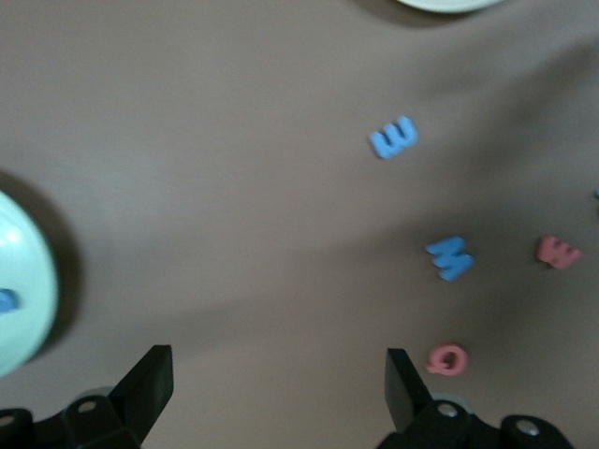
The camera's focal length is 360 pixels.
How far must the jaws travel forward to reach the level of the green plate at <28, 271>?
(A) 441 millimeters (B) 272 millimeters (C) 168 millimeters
C
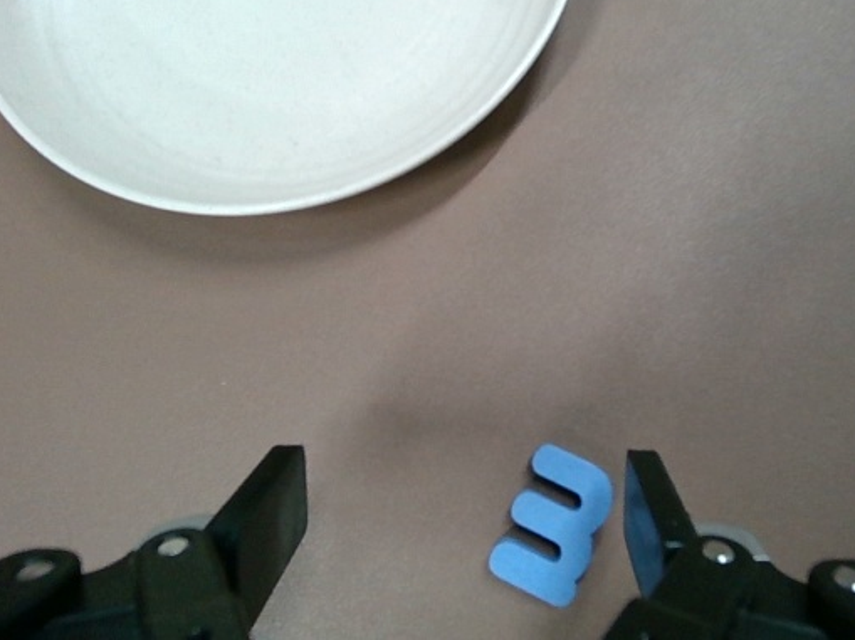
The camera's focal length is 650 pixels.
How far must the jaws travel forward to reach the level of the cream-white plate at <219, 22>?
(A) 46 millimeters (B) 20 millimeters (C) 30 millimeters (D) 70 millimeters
D
